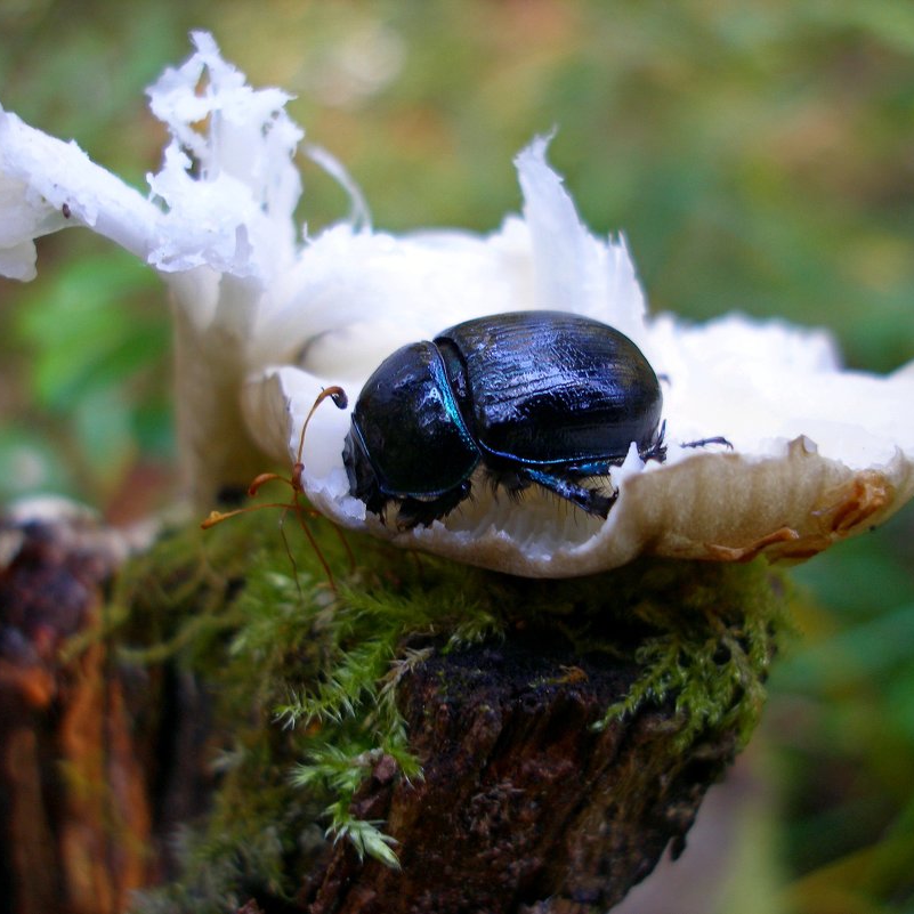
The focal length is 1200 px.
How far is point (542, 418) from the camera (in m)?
0.062
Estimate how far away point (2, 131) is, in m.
0.063
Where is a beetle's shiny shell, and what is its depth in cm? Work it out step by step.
Location: (501, 413)
Endpoints: (342, 452), (654, 379)
Span in pixels = √((654 − 342)² + (452 − 379)²) = 320 px
Real span ≈ 1.7 cm
Distance from the camera = focal length × real span ÷ span in pixels = 1200 × 1.7 ÷ 320 = 6.4 cm
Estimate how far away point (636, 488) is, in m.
0.055
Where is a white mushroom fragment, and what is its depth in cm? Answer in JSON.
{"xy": [425, 290], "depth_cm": 7.4}
